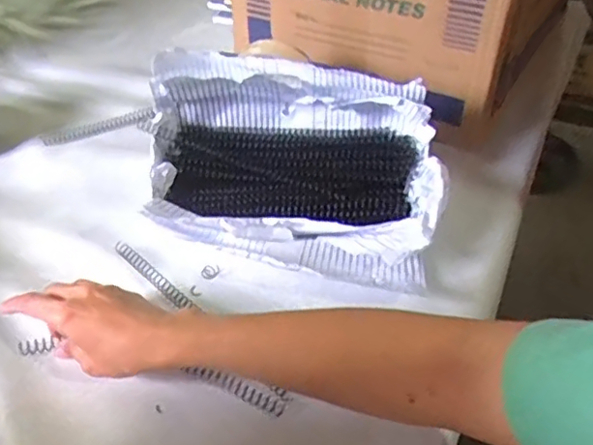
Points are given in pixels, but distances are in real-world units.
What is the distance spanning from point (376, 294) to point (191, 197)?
0.205 m

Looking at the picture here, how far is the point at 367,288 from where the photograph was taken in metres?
0.487

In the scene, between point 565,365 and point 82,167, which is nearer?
point 565,365

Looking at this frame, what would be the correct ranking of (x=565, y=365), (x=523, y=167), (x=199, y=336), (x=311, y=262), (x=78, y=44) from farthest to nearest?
(x=78, y=44) > (x=523, y=167) > (x=311, y=262) > (x=199, y=336) > (x=565, y=365)

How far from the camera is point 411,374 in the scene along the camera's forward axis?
0.349m

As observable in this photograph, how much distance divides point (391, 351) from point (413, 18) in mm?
390

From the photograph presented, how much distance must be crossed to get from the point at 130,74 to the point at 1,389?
0.518m

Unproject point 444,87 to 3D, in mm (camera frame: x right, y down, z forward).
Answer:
(158, -144, 644)

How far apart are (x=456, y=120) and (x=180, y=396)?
0.420 metres

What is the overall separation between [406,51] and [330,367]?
39.1 centimetres

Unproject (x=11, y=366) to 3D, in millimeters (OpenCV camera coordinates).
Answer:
(-228, 115, 460)

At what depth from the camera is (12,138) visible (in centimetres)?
70.5

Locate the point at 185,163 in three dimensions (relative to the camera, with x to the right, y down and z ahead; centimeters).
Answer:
(-11.0, -5.9, 58.0)

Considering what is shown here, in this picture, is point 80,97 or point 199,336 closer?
point 199,336

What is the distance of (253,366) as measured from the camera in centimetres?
38.4

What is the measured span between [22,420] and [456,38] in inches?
20.56

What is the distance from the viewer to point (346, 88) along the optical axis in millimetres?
586

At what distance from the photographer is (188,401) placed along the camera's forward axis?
1.442 ft

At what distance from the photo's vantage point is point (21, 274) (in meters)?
0.537

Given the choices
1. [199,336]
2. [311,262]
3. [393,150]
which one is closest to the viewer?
[199,336]

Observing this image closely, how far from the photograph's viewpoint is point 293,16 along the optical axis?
0.687 metres

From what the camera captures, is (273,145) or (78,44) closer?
(273,145)

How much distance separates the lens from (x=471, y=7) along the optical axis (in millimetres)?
582
